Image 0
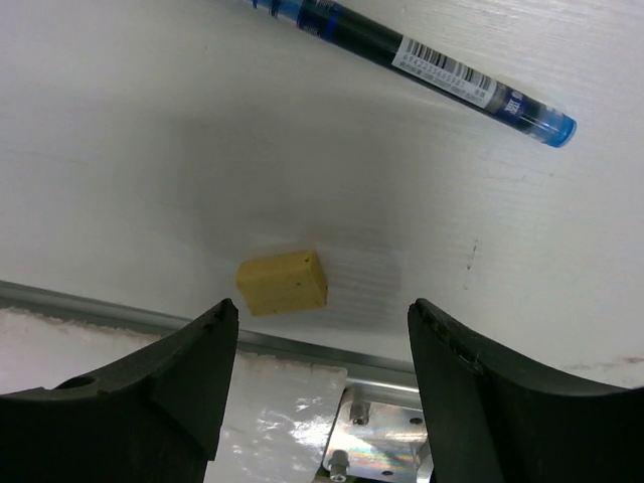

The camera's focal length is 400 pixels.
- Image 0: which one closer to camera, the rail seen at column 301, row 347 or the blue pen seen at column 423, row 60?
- the blue pen
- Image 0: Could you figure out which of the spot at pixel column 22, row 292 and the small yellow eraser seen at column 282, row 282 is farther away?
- the spot at pixel column 22, row 292
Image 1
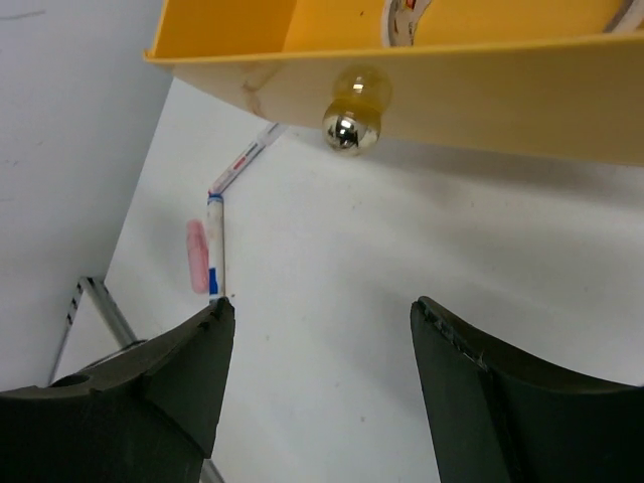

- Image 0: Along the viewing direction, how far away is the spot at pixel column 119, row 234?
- 0.165 m
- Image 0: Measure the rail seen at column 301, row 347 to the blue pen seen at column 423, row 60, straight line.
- 0.140 m
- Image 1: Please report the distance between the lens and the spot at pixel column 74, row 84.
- 0.549 m
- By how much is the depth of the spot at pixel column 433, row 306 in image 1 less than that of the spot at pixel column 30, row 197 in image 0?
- 0.027 m
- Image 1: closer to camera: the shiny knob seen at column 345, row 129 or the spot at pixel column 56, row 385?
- the spot at pixel column 56, row 385
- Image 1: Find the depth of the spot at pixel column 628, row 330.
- 0.195 m
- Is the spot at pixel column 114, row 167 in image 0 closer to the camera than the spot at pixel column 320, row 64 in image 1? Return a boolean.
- false
